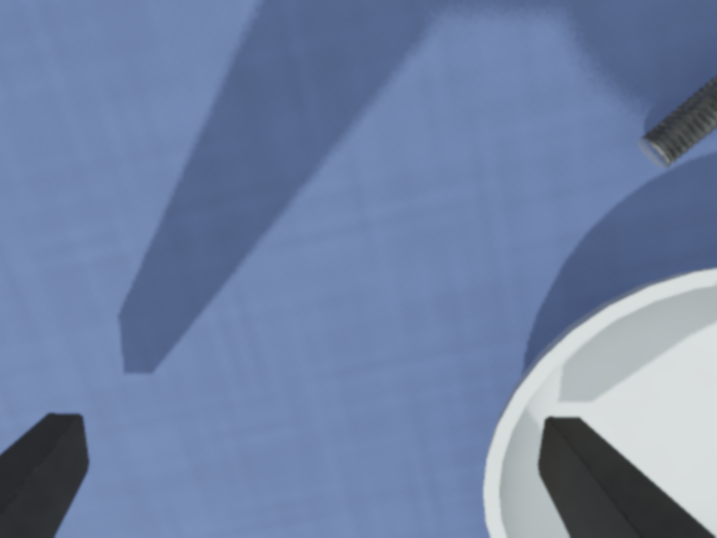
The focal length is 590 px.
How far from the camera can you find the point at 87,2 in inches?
4.31

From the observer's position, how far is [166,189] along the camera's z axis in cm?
12.1

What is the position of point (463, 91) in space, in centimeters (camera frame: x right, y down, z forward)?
(2.1, -3.5, 11.9)

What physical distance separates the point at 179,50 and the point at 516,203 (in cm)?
7.5

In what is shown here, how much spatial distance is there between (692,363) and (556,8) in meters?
0.08

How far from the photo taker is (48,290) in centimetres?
12.6

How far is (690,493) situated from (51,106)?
16.9 centimetres

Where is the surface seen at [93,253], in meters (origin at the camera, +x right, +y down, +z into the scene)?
(-0.058, -0.003, 0.125)

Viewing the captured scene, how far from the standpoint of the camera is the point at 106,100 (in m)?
0.12

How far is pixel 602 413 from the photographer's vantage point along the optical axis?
14.0cm

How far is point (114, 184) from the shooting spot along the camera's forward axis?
0.395ft

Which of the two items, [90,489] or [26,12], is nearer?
[26,12]

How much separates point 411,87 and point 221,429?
89 millimetres

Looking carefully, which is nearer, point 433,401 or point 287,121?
point 287,121

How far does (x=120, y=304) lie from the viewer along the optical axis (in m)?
0.13

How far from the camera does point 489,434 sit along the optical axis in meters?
0.14

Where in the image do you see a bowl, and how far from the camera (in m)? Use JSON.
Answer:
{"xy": [665, 402], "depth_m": 0.140}
